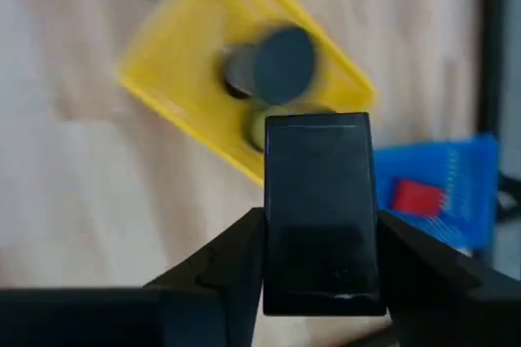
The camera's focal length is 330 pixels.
To bring the red block at (416,201) to the yellow tray at (210,18), is the motion to the right or to the left in the image? Answer: left
Which direction in the image, down or up, should the yellow tray at (210,18) be moved toward the red block at (416,201)? Answer: down
